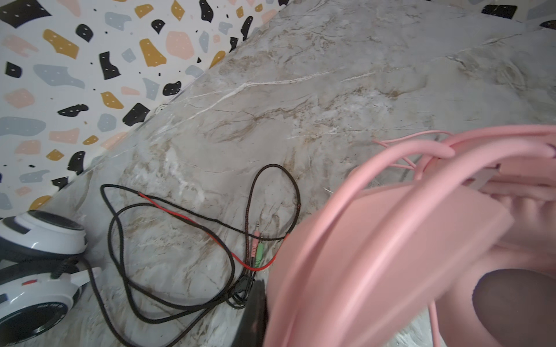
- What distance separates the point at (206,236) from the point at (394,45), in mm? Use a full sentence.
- The actual distance between the point at (206,236) and the point at (394,45) is close to 500 mm.
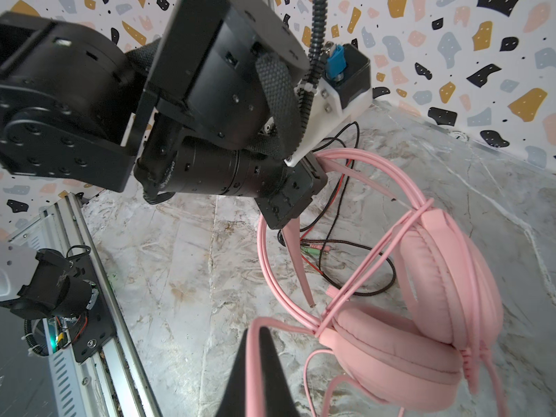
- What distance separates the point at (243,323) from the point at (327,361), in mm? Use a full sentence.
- The actual distance between the point at (243,323) and the point at (327,361) is close to 135 mm.
